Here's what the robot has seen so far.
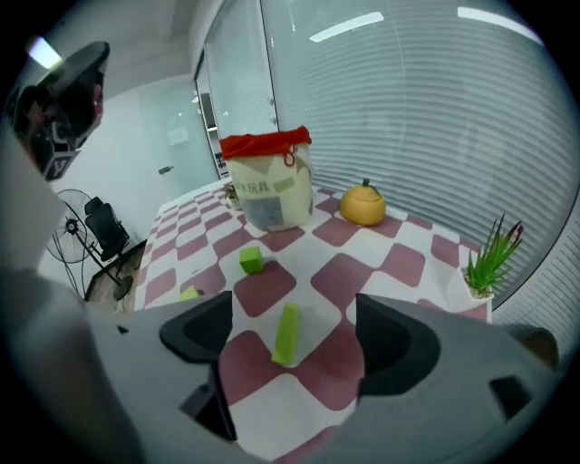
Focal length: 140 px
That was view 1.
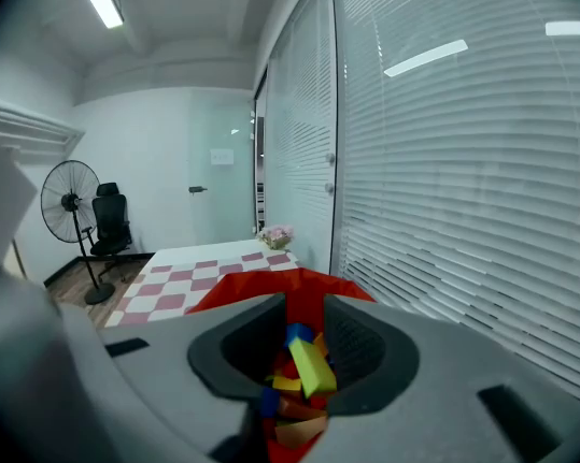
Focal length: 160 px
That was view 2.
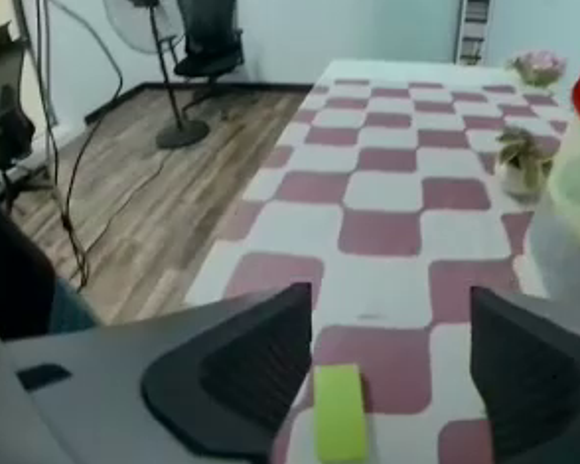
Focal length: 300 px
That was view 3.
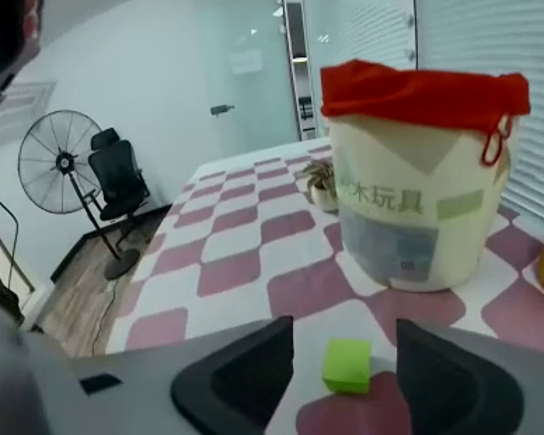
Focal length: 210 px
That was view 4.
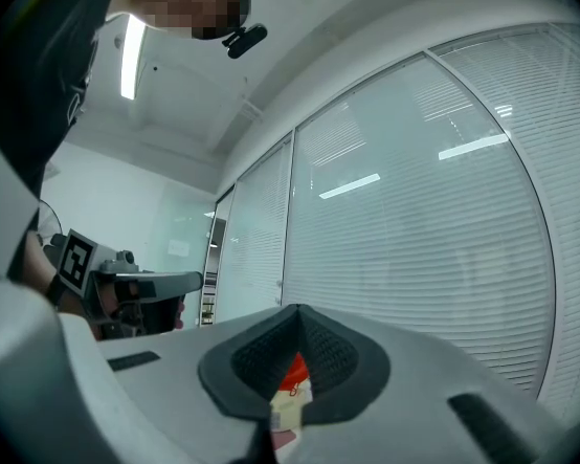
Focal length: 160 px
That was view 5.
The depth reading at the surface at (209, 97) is 72 inches.
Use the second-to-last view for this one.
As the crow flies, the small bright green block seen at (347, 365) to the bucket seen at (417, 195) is 5 inches.
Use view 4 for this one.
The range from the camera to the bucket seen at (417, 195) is 5 inches.
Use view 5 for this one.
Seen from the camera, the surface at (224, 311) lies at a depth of 55 inches.
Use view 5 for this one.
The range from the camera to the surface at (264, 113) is 79 inches.
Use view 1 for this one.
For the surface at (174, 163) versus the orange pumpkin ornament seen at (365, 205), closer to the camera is the orange pumpkin ornament seen at (365, 205).
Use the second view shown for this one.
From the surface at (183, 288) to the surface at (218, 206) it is 79 inches.
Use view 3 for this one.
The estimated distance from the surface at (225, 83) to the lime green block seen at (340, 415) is 124 inches.
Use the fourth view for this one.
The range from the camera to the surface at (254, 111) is 89 inches.
